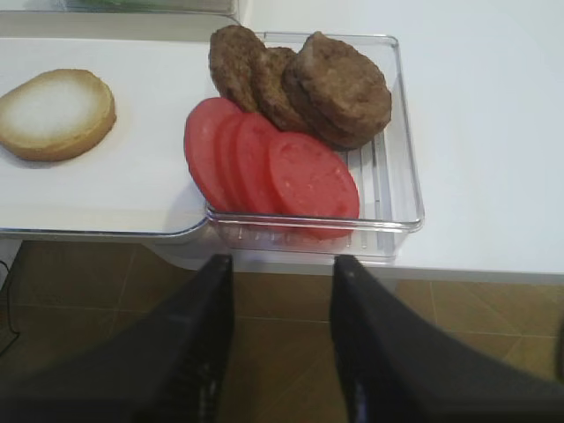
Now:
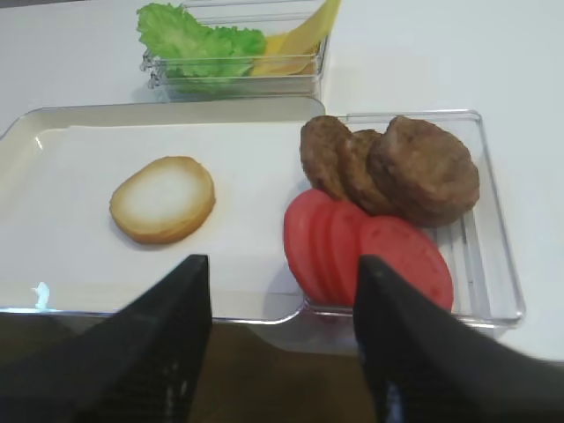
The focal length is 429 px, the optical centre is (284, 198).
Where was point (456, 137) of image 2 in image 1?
[372, 62]
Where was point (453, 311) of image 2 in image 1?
[358, 229]
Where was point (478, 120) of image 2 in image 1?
[395, 45]
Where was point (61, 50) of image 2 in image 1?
out of view
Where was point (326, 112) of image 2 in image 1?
hidden
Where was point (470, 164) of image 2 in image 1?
[384, 88]
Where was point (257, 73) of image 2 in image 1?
out of view
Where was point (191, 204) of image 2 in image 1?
[86, 119]
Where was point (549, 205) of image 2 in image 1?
[454, 134]
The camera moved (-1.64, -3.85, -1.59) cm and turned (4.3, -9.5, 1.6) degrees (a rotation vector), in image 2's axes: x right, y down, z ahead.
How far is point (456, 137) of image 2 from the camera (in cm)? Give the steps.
Same point in image 1: (372, 62)
Lens distortion: small
With the camera's turn undone = (372, 62) rotated by (-4.3, 9.5, -1.6) degrees = (443, 88)
Parallax in y = 88 - 137 = -49 px
Pixels from centre = 88 - 198 = -110 px
Depth = (focal length × move down - pixels from centre × move ahead) / parallax = (429 × (-3.85) - (-110) × (-1.59)) / (-49) = (-1651.65 - 174.9) / (-49) = -1826.55 / (-49) = 37.3 cm
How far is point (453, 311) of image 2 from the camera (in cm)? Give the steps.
Same point in image 1: (358, 229)
Lens distortion: small
With the camera's turn undone = (358, 229) rotated by (-4.3, 9.5, -1.6) degrees = (436, 261)
Parallax in y = 261 - 311 = -50 px
Pixels from centre = 261 - 198 = 63 px
Depth = (focal length × move down - pixels from centre × move ahead) / parallax = (429 × (-3.85) - 63 × (-1.59)) / (-50) = (-1651.65 - (-100.17)) / (-50) = -1551.48 / (-50) = 31.0 cm
